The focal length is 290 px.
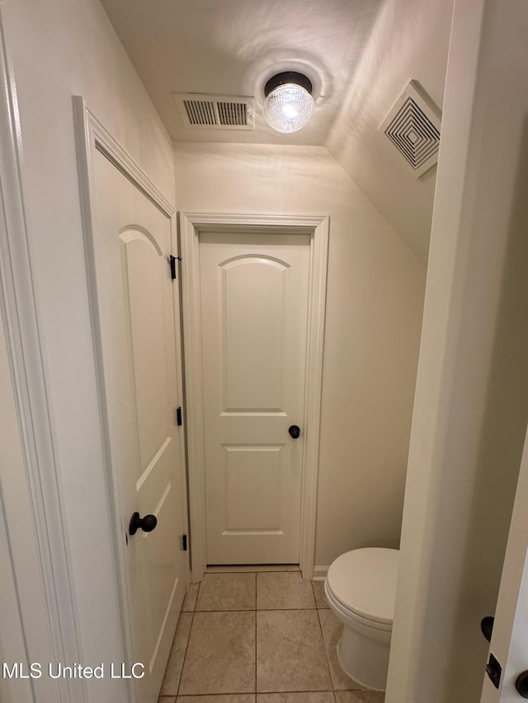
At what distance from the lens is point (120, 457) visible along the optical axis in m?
0.84

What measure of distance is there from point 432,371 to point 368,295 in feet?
3.20

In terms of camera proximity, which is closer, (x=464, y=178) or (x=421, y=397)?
(x=464, y=178)

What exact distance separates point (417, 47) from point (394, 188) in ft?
1.64

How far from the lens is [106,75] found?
0.79 m

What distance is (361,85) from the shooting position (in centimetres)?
97

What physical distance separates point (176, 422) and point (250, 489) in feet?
2.13

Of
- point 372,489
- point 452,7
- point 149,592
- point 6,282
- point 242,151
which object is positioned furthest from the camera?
point 372,489

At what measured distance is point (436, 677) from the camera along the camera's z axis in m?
0.70

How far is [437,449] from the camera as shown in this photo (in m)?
0.61

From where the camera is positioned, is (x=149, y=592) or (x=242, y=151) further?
(x=242, y=151)

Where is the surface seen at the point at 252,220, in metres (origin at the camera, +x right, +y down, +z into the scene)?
(-0.06, -0.65, 1.43)

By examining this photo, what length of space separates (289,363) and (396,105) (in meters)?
1.13

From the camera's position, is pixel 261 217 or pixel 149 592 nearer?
pixel 149 592

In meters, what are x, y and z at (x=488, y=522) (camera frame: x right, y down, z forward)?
(0.50, 0.38, 0.64)

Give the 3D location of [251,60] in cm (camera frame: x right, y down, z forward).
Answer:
(-4, -94, 93)

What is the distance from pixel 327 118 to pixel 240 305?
0.90 m

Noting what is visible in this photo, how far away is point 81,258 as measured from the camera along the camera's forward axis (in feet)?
2.24

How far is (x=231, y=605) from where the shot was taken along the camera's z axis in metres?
1.58

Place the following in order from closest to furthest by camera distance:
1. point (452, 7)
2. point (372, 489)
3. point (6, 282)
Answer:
point (6, 282), point (452, 7), point (372, 489)

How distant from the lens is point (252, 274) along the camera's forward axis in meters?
1.54

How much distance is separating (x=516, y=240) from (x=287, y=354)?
1143 mm

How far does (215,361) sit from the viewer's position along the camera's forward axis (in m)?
1.60
